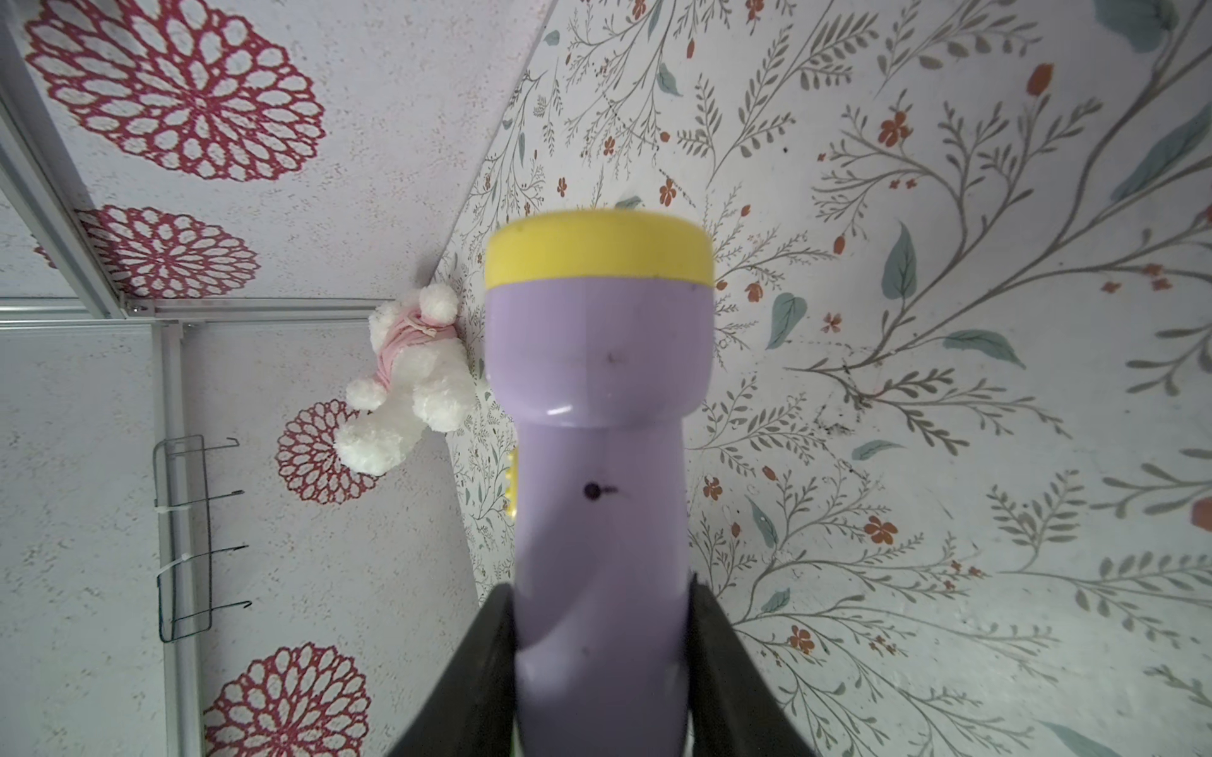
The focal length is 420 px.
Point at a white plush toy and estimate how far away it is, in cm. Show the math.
Pixel: (418, 390)
Endpoints: (392, 467), (439, 283)
Span in pixels = √((439 − 392)² + (467 − 283)²) = 190 px
Real span ≈ 24.1 cm
Depth = focal length × real span / span in pixels = 420 × 24.1 / 190 = 53.3 cm
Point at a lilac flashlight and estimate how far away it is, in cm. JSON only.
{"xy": [600, 282], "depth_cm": 7.3}
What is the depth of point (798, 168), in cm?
23.4
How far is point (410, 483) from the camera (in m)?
0.778
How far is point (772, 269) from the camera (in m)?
0.251
